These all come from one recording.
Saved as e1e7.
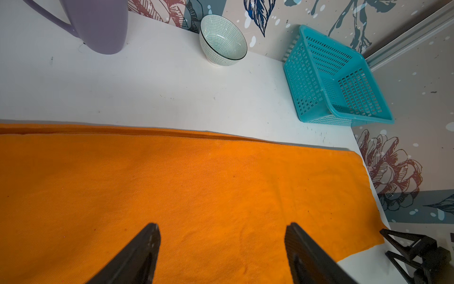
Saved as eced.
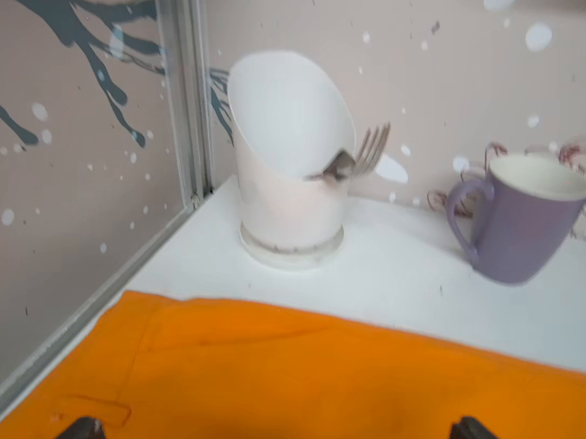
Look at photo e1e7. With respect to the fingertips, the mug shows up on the left side of the frame.
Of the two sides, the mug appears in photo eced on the right.
